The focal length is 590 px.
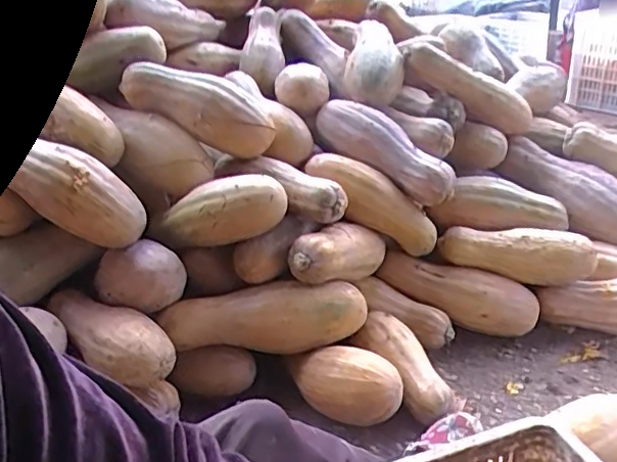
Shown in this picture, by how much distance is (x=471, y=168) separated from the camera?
58.07 inches

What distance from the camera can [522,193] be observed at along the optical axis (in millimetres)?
1311

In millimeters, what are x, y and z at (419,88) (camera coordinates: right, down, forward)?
(271, -348, 1431)

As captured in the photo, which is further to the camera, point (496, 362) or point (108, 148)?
point (496, 362)

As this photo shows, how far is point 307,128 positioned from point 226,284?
367mm

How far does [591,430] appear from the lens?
904 mm

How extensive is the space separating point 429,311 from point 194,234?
1.712 ft

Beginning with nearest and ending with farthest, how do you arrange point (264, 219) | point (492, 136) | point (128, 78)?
1. point (264, 219)
2. point (128, 78)
3. point (492, 136)

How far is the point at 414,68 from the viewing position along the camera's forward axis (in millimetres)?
1357

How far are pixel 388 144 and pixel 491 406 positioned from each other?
0.545 metres

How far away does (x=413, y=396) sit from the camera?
1.053 m

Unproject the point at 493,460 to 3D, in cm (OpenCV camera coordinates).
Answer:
(23.6, 29.1, 74.4)

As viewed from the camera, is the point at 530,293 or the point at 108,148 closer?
the point at 108,148

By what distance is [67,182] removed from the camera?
979mm

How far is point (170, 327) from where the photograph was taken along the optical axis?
3.404 ft

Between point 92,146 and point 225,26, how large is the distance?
63.8 cm

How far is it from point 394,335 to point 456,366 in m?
0.174

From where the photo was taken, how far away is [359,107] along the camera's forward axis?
122.2 cm

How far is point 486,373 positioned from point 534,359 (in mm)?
126

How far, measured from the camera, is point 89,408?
282 millimetres

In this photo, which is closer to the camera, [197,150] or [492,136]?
[197,150]

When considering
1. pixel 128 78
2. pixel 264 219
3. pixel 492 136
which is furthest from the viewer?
pixel 492 136

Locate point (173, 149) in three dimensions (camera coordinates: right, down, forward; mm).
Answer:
(-254, -152, 1099)
